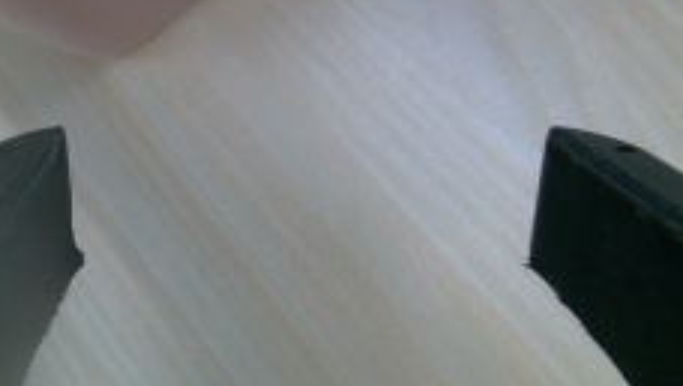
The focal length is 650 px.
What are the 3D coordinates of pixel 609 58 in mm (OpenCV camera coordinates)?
(87, -45, 225)

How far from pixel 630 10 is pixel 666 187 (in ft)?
0.54

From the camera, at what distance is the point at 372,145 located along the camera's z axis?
0.23m

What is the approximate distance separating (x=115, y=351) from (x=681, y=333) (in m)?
0.19

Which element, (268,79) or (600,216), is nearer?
(600,216)

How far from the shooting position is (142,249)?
0.23m

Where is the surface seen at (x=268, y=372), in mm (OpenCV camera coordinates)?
(-26, 61, 228)

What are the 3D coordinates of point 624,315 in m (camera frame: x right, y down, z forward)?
(0.034, 0.015, 0.088)

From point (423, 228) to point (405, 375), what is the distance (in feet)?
0.16

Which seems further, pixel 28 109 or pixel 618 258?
pixel 28 109

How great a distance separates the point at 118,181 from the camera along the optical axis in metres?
0.22

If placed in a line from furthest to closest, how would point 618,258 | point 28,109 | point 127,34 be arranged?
1. point 28,109
2. point 127,34
3. point 618,258

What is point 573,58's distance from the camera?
0.739 feet

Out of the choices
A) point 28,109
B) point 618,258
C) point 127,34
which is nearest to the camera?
point 618,258

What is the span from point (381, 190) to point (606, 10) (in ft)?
0.31

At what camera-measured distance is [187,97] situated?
224 mm

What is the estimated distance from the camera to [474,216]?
0.23m

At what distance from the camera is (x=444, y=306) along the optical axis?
22.8 centimetres

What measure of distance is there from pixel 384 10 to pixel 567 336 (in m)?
0.12

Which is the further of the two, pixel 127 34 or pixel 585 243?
pixel 127 34

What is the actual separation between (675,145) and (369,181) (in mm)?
98

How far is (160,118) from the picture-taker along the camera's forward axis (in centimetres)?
22.4

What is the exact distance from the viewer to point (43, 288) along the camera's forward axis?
84 mm
